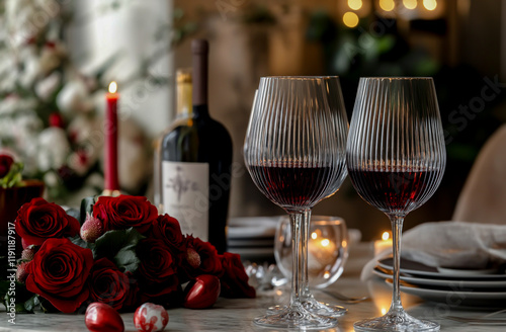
Please tell me the depth of the wine bottle seen at 198,163 as seen from the camera.
158 centimeters

The red ornament seen at 202,292 is less than 60 centimeters from camera, true?
No

Let me know the depth of the red candle seen at 111,141.
168 centimeters

how far apart the spot at pixel 183,269 and the bouquet of red roses seen at 114,256
10 centimeters

Work out how far the spot at pixel 298,143 is from the camera's viewpoint.
134 centimeters

